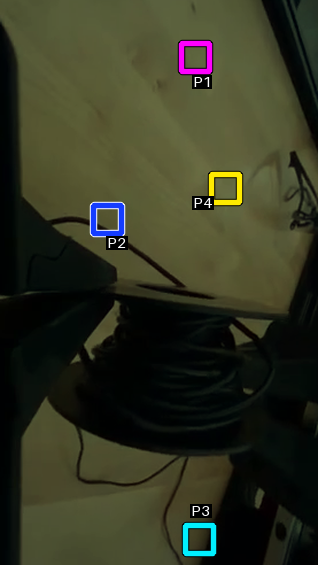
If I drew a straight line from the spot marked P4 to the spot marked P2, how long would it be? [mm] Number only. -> 155
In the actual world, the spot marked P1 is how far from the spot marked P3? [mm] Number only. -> 561
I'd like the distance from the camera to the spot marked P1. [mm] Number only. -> 287
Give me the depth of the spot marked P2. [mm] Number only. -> 259
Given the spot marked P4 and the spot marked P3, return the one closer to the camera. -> spot marked P4
